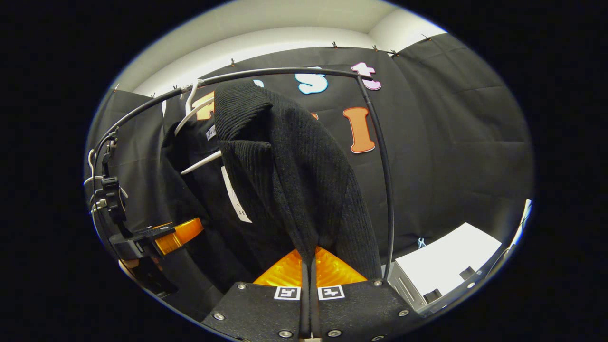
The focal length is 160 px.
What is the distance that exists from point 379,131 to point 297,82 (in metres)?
0.747

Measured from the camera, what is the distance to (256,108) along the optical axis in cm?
11.1

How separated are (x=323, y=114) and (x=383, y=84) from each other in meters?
0.598

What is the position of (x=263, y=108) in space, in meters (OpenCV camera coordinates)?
(-0.034, -0.063, 0.112)

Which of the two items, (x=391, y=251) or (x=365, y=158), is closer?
(x=391, y=251)

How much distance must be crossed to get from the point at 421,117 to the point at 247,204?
1.368 metres

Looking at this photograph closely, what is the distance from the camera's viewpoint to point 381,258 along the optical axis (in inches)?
39.38

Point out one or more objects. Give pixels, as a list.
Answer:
- white box (446, 266)

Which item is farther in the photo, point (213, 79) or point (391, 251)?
point (391, 251)

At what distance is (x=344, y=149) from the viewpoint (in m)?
0.879

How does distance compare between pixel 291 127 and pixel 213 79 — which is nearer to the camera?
pixel 291 127

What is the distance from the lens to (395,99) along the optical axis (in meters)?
0.842

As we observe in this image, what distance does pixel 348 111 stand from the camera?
0.840 meters

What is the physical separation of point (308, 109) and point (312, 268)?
90.7 centimetres

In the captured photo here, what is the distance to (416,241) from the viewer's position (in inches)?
39.82

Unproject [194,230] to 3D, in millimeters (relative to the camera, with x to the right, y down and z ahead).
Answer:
(-151, 88, 155)

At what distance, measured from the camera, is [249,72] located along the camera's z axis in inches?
8.39

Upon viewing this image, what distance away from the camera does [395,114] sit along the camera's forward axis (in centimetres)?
85.7
